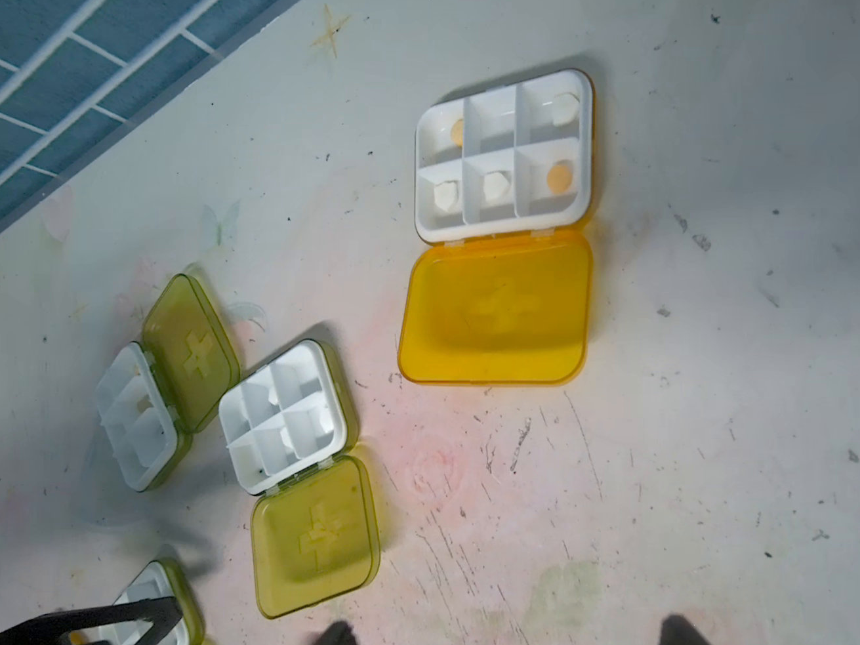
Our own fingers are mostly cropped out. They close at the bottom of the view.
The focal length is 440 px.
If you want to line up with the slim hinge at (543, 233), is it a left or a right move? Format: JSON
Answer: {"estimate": "right"}
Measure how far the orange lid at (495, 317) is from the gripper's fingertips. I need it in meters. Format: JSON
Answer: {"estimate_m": 0.158}
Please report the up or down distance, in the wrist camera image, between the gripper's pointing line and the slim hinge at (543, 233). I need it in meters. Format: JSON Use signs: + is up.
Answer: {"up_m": 0.052}
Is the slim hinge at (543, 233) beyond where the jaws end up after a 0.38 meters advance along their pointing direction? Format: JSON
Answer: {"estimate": false}
